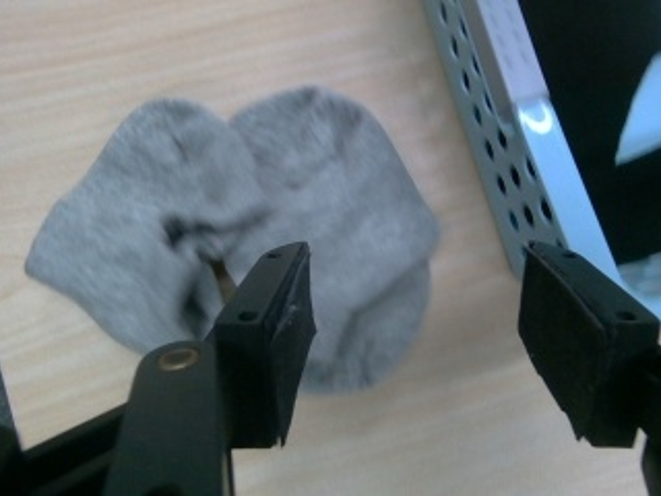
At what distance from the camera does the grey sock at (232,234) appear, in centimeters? Approximately 18.7 cm.
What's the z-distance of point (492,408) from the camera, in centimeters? Approximately 19.1 cm.
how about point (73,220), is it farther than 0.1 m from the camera Yep.
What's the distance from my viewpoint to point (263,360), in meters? Approximately 0.074 m.
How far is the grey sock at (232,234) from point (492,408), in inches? Approximately 5.3 in.
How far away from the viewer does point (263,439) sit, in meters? Approximately 0.079 m.
